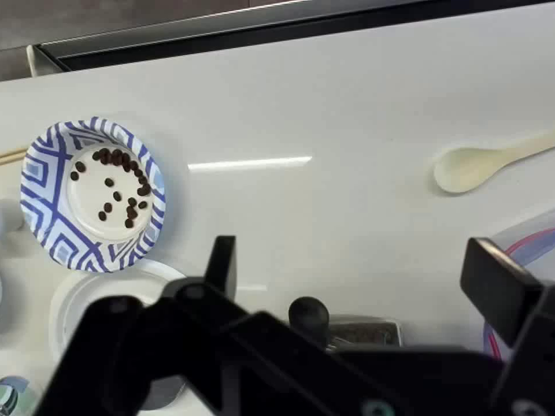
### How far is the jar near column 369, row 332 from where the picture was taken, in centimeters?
Around 34.8 cm.

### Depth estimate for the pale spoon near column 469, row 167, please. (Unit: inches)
It's roughly 13.7 in from the lens.

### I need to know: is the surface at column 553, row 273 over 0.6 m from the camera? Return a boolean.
False

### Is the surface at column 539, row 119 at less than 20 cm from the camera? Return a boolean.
False

